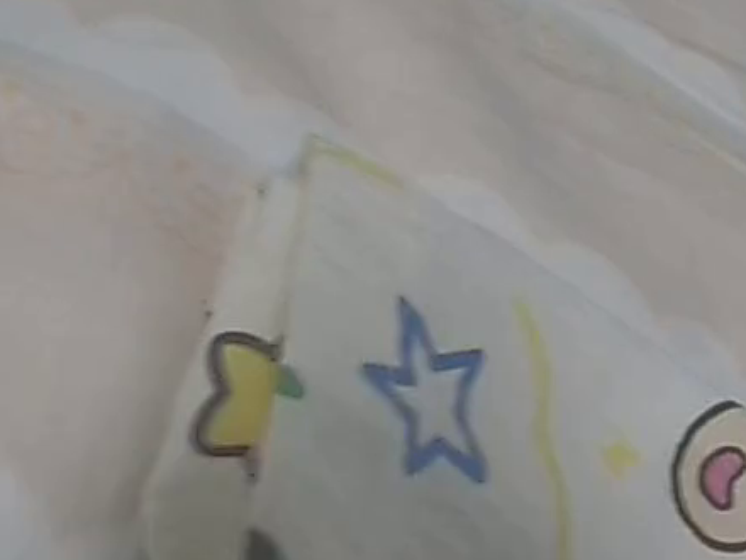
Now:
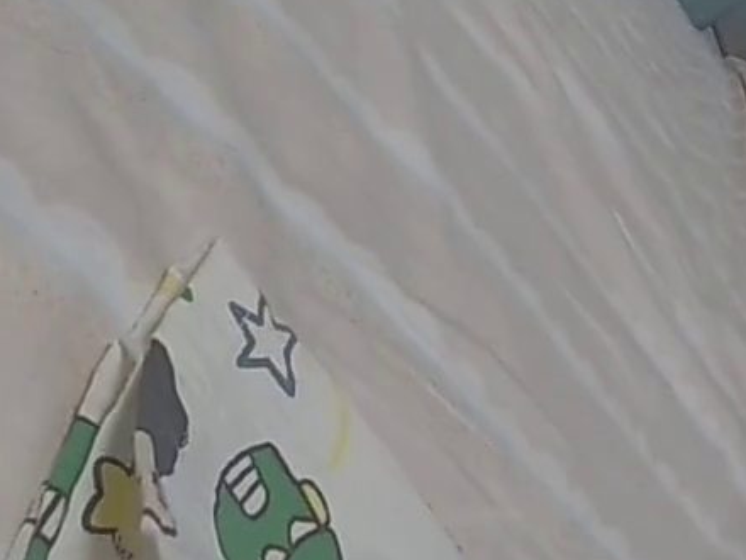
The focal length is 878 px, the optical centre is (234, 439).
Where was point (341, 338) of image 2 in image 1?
[595, 117]
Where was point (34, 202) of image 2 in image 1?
[83, 28]
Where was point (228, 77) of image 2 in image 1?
out of view
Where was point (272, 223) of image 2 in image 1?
out of view
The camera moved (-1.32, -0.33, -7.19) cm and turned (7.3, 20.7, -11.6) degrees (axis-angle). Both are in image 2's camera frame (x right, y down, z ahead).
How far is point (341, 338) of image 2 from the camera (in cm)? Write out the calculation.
Same point in image 1: (595, 117)
Lens distortion: too large to triangulate
Depth ≈ 26.4 cm
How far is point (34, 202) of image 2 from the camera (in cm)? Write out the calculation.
Same point in image 1: (83, 28)
Lens distortion: too large to triangulate
Depth ≈ 19.9 cm
